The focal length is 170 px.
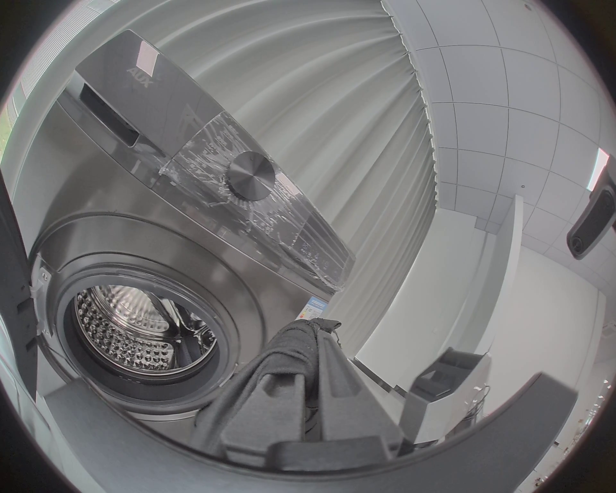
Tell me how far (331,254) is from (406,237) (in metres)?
1.77

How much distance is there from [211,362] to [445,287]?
2.75 m

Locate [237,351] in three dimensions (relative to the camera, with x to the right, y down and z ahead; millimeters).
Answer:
(-132, 199, 269)

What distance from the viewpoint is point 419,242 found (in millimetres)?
2233

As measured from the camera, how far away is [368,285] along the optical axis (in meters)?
1.48

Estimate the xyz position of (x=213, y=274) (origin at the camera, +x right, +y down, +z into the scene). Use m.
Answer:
(-0.128, 0.038, 0.206)

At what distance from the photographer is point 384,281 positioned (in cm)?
171.0

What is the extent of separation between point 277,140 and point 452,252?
9.226ft

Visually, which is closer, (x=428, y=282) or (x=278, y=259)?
(x=278, y=259)

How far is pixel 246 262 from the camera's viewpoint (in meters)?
0.22

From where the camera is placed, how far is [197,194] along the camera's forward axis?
6.21 inches

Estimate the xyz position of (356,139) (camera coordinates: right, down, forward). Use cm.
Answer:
(27.0, -59.4, 80.3)

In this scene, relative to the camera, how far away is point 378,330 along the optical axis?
7.227ft

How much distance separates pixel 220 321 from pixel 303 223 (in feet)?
0.66

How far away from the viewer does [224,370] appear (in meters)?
0.26

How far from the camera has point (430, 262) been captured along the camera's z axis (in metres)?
2.20

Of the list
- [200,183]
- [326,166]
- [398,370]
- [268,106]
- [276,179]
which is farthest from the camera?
[398,370]

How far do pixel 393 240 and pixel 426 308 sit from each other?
4.383 feet

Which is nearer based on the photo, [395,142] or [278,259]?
[278,259]

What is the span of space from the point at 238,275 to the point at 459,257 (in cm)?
296.1

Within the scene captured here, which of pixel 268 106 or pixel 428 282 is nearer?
pixel 268 106

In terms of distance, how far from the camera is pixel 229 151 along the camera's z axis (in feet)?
0.54

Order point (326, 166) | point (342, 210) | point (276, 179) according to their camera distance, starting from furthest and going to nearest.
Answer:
1. point (342, 210)
2. point (326, 166)
3. point (276, 179)
